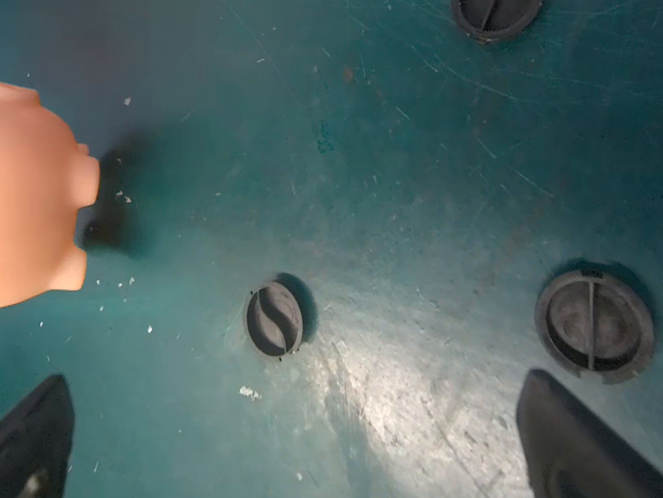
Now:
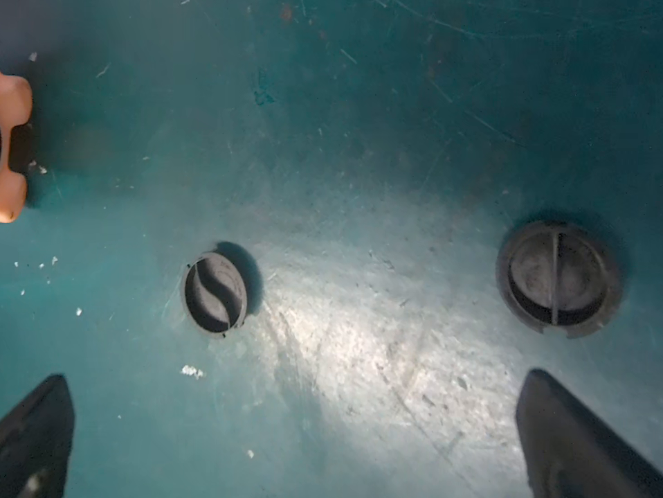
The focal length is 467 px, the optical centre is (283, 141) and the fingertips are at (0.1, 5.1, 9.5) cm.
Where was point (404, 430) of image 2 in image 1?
[446, 465]
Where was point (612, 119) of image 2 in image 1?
[645, 180]
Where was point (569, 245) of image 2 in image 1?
[605, 295]
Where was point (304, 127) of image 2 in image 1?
[360, 173]
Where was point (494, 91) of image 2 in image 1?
[534, 150]
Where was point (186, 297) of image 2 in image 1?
[247, 322]
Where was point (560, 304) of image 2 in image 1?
[596, 351]
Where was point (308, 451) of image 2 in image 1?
[353, 479]
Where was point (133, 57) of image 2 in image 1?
[213, 106]
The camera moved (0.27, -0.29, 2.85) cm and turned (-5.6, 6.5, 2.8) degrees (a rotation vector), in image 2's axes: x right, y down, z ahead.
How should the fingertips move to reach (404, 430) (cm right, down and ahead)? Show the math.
Match in image 1: (446, 465)
Lens distortion: small
With the camera's turn undone = (446, 465) rotated by (5.6, -6.5, -2.8) degrees = (394, 386)
Disparity in y = 386 - 430 = -44 px
Pixels from centre = 386 - 141 = 245 px
Depth = (focal length * move down - pixels from centre * move ahead) / disparity = (467 * (-0.29) - 245 * 2.85) / (-44) = (-135.43 - 698.25) / (-44) = -833.68 / (-44) = 18.9 cm
Right of the camera ~ 4.9 cm
Down from the camera ~ 10.9 cm
From the fingertips = (right, down, depth) - fingertips = (4.9, 10.9, 18.9) - (0.1, 5.1, 9.5) = (4.8, 5.8, 9.4) cm
Between the fingers? no
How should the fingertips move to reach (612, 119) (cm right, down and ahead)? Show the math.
Match in image 1: (645, 180)
Lens distortion: small
With the camera's turn undone = (645, 180) rotated by (5.6, -6.5, -2.8) degrees = (567, 118)
Disparity in x = 567 - 612 = -45 px
Pixels from centre = 567 - 283 = 284 px
Depth = (focal length * move right - pixels from centre * move ahead) / disparity = (467 * 0.27 - 284 * 2.85) / (-45) = (126.09 - 809.4) / (-45) = -683.31 / (-45) = 15.2 cm
Right of the camera = (x - centre x) * depth / focal length = (612 - 283) * 15.2 / 467 = 10.7 cm
Down from the camera = (y - centre y) * depth / focal length = (119 - 141) * 15.2 / 467 = -0.7 cm
From the fingertips = (right, down, depth) - fingertips = (10.7, -0.7, 15.2) - (0.1, 5.1, 9.5) = (10.6, -5.8, 5.7) cm
Between the fingers? no
